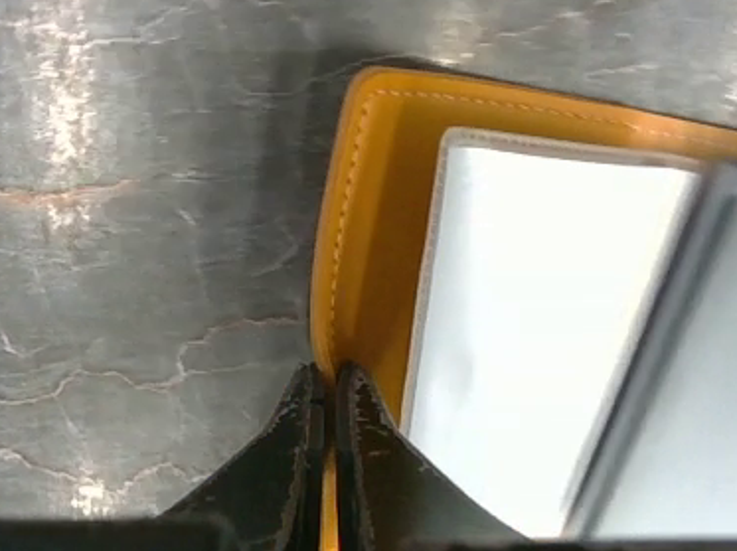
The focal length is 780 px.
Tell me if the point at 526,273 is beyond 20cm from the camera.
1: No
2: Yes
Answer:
1
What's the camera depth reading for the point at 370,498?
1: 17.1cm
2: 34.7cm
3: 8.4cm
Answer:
3
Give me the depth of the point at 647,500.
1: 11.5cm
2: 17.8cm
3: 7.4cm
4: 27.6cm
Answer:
2
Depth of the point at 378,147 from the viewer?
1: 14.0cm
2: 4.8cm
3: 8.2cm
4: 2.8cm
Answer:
1
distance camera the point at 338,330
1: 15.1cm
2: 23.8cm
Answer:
1
